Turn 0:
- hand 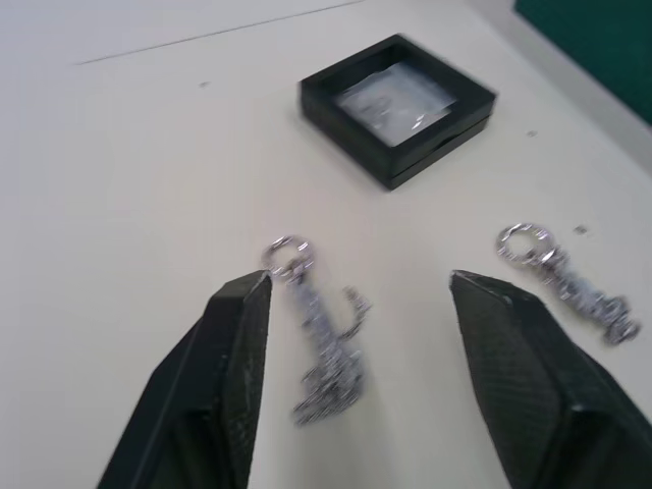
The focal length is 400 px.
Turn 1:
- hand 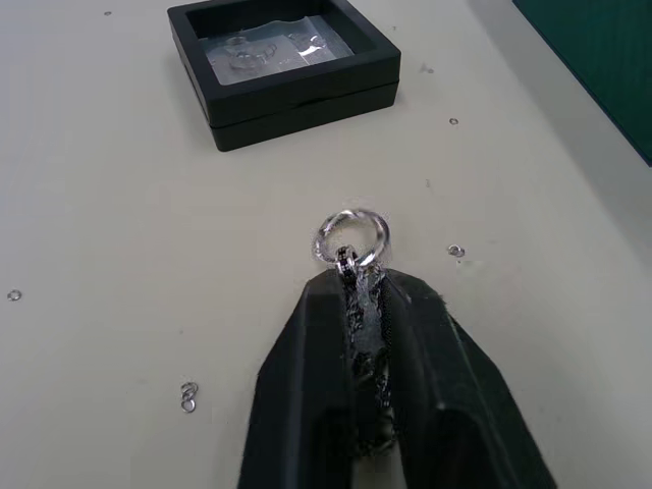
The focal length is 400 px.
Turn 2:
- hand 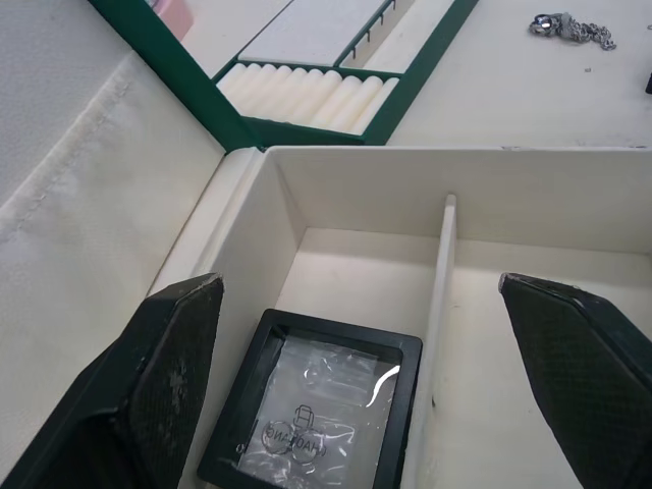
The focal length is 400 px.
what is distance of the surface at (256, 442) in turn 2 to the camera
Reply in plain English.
The camera is 6.3 inches from the surface at (256, 442) in turn 2.

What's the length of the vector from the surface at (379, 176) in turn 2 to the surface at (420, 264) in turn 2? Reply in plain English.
Around 1.8 inches.

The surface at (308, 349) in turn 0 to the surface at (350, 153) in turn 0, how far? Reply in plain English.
3.7 inches

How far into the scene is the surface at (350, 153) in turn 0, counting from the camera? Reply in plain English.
That's 7.4 inches.

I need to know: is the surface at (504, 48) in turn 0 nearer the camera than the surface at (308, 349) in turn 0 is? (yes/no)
no

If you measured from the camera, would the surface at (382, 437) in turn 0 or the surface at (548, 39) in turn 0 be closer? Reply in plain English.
The closer one is the surface at (382, 437) in turn 0.

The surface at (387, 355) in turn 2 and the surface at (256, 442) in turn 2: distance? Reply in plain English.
They're about 2.5 inches apart.

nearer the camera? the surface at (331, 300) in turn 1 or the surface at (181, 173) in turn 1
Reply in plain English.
The surface at (331, 300) in turn 1 is the nearer one.

